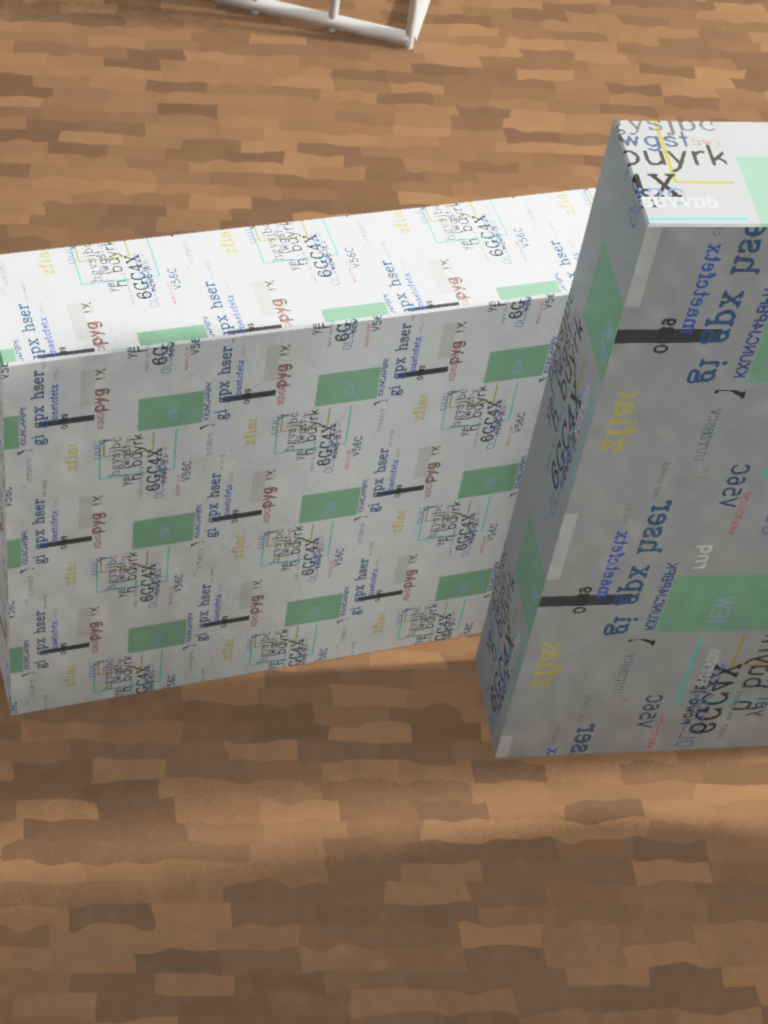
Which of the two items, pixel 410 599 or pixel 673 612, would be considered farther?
pixel 410 599

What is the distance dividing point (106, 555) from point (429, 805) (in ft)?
0.560

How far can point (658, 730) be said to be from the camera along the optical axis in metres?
0.852

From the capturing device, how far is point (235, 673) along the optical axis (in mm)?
862

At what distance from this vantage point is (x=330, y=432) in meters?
0.762

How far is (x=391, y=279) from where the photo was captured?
0.736 metres

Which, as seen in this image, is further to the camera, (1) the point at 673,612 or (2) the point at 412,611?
(2) the point at 412,611

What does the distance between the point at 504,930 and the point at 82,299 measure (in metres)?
0.295

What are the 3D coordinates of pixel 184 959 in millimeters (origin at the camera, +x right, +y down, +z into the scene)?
(-76, 169, 775)

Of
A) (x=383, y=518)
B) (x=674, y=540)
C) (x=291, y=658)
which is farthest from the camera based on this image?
(x=291, y=658)

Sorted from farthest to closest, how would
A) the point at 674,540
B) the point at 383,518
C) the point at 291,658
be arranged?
the point at 291,658, the point at 383,518, the point at 674,540

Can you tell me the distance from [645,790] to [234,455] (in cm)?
23.4

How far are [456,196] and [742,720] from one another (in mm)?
362

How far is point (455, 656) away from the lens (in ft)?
2.903

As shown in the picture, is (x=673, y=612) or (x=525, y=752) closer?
(x=673, y=612)

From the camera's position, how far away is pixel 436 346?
2.438 ft

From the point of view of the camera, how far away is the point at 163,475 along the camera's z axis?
75.2cm

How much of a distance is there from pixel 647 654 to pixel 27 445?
0.259 metres

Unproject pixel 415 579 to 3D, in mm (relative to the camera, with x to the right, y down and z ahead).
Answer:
(13, 28, 849)

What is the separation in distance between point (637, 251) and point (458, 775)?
0.923 feet

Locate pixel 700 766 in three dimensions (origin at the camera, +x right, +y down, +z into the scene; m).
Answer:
(0.133, 0.107, 0.862)

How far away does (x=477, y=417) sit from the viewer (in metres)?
0.781

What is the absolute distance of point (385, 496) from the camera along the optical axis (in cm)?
80.1
